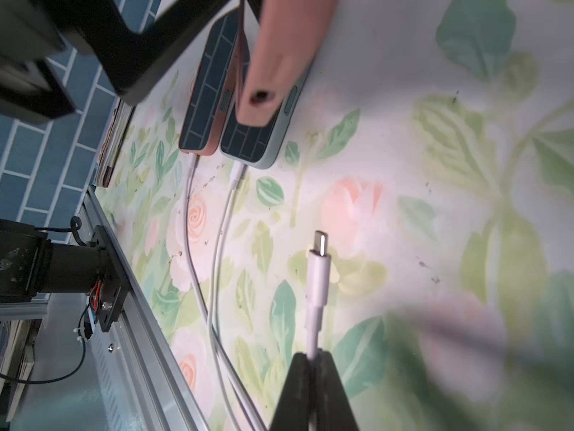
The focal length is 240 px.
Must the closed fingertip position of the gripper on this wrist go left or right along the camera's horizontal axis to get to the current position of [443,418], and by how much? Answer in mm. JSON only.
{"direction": "right", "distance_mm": 56}

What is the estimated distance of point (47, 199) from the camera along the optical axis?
0.578 meters

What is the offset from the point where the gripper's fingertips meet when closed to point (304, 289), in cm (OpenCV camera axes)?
(0.3, -1.0, 5.8)

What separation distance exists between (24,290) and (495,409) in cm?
45.3

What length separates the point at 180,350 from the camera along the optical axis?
23.0 cm

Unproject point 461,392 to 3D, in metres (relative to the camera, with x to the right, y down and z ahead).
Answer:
(0.070, 0.066, 0.089)

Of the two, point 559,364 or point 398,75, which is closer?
point 559,364

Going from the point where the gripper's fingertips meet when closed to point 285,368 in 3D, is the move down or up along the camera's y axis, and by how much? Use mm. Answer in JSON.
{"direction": "down", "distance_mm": 35}

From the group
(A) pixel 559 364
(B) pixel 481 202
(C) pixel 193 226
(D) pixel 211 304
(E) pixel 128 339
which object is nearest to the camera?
(A) pixel 559 364

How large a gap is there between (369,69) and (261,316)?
0.170m

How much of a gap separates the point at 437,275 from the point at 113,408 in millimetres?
381

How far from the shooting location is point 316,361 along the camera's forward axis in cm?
8.5

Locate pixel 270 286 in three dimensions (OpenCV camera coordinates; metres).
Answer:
(-0.011, 0.047, 0.171)

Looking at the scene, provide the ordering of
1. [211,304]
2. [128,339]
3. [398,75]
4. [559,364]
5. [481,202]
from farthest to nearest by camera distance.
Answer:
[128,339]
[211,304]
[398,75]
[481,202]
[559,364]

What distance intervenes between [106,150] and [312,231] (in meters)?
0.568

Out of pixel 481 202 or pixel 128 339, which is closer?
pixel 481 202

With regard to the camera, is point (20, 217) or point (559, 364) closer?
point (559, 364)

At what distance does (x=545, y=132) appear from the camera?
90mm

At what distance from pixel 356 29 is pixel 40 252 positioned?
1.382 ft

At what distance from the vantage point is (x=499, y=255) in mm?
91

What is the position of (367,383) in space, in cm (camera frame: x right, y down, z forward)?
(4.0, 7.7, 11.3)

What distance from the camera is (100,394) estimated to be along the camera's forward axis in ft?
1.059

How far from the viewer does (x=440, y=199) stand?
110 millimetres

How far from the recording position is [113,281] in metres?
0.349

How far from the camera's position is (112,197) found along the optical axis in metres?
0.481

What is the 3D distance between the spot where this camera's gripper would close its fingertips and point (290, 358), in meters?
0.061

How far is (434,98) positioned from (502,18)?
4.1 centimetres
